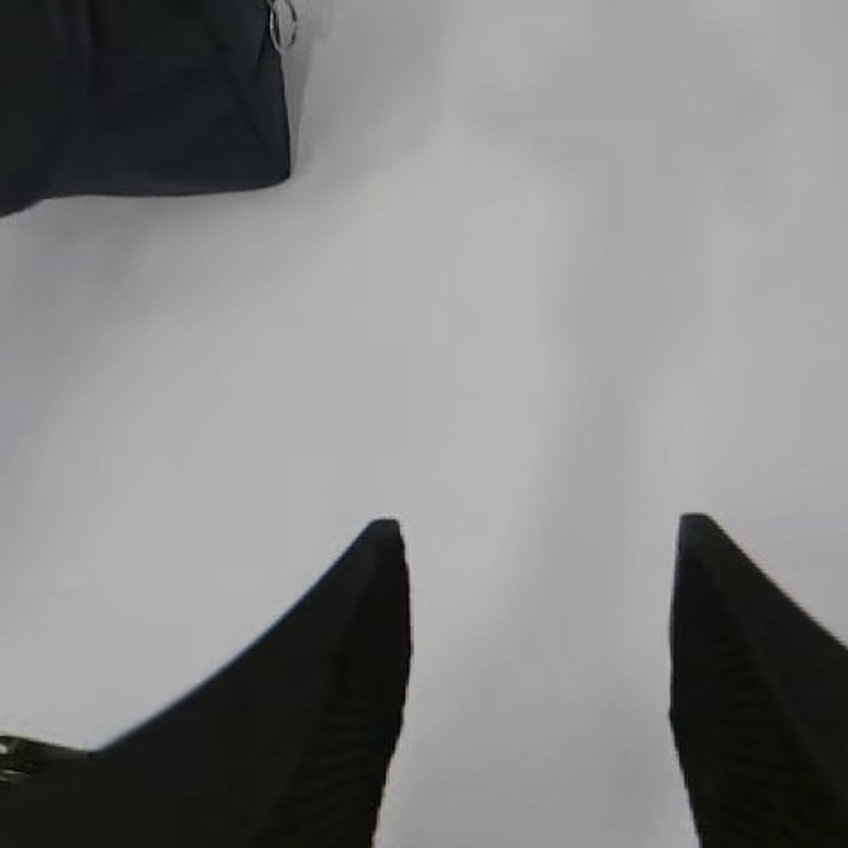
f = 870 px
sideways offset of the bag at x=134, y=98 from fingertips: Left 18 cm
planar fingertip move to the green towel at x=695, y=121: No green towel in this image
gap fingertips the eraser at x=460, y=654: Not in frame
